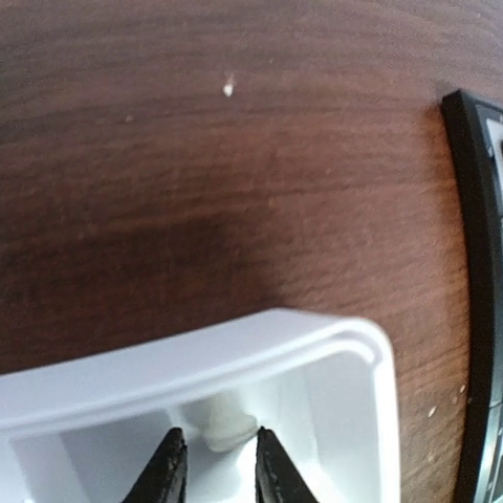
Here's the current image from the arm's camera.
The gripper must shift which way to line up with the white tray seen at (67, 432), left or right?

Left

